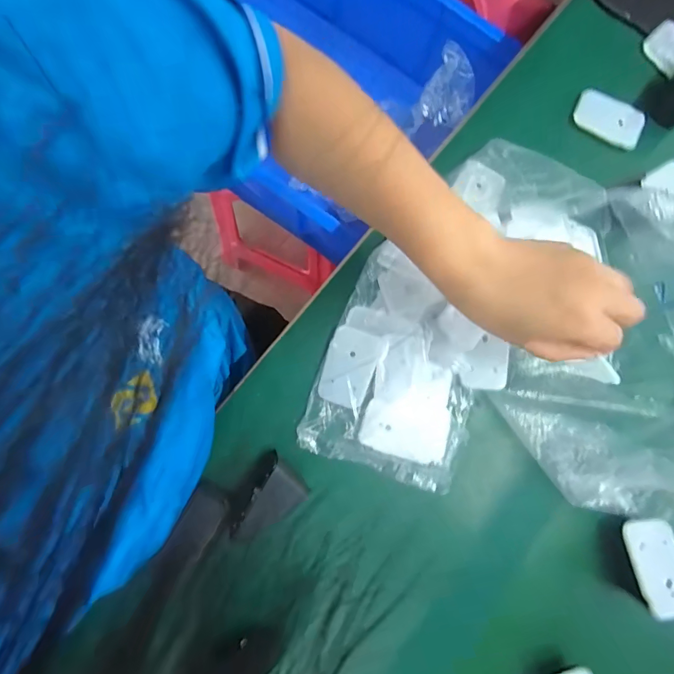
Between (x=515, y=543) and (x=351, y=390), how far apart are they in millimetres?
199

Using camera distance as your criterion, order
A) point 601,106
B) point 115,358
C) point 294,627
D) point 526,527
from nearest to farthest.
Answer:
1. point 115,358
2. point 294,627
3. point 526,527
4. point 601,106

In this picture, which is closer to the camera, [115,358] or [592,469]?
[115,358]

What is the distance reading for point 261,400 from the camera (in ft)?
1.108

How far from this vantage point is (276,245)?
1104 mm

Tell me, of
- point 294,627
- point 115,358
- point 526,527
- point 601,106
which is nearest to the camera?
point 115,358

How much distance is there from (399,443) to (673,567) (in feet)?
0.803

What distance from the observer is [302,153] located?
10.23 inches

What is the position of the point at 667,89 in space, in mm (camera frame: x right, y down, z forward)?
(351, -263, 397)

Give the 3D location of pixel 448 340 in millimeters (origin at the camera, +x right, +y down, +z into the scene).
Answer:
(102, 3, 343)

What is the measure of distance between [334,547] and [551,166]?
370mm

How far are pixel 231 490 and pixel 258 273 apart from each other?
862 millimetres

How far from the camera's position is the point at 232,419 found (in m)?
0.332

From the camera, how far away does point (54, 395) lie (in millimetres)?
162

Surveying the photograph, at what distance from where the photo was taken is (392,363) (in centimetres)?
33.7

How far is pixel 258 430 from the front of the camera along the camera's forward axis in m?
0.332

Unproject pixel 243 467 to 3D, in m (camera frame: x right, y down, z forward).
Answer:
(-0.080, 0.112, 0.323)

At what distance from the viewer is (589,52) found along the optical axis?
0.409 m

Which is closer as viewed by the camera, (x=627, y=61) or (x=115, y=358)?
(x=115, y=358)

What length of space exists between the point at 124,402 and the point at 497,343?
301mm

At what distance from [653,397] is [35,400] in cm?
45.1

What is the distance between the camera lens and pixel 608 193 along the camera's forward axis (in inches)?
11.66

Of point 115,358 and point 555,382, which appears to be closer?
point 115,358
